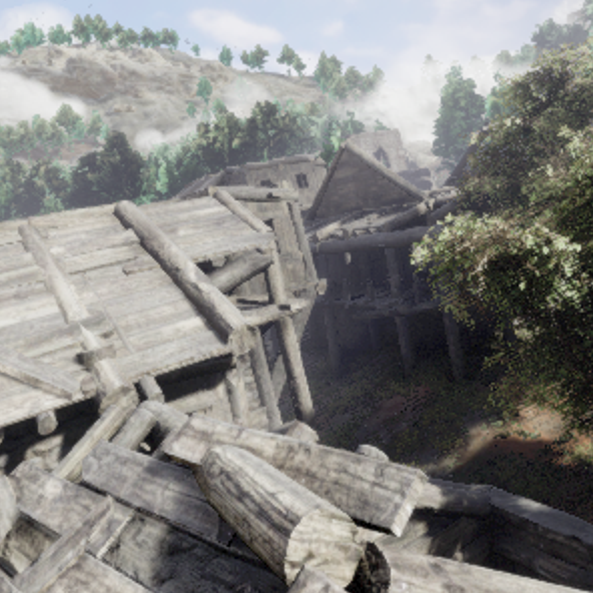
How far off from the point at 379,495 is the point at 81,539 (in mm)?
2740

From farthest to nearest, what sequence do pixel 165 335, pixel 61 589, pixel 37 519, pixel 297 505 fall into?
1. pixel 165 335
2. pixel 37 519
3. pixel 61 589
4. pixel 297 505

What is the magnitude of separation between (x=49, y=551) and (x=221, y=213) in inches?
431

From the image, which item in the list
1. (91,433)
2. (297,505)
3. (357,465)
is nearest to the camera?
(297,505)

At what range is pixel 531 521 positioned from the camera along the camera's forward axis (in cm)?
911

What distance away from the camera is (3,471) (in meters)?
10.4

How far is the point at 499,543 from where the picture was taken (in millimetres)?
9847

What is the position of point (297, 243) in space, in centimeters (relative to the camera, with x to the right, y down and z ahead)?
(8, -158, 1832)

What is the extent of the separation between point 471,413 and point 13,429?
41.2ft

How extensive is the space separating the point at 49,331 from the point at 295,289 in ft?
25.6

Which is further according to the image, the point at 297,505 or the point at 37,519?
the point at 37,519

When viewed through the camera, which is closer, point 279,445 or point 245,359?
point 279,445

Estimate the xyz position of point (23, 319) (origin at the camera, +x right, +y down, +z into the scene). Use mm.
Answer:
(-4656, 264, 12038)

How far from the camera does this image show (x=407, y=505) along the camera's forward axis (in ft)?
13.2

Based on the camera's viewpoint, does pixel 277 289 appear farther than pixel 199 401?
Yes

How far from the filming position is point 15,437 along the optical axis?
34.5 feet

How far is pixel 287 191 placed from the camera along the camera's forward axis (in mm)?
18116

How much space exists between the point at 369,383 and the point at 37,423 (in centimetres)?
1540

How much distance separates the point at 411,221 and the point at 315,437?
2022 centimetres

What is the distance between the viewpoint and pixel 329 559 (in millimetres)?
3735

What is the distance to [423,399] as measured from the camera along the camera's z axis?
20.8 m

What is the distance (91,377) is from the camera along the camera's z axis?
10.7m

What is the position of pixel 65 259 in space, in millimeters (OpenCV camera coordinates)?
(-4614, -870, 13725)
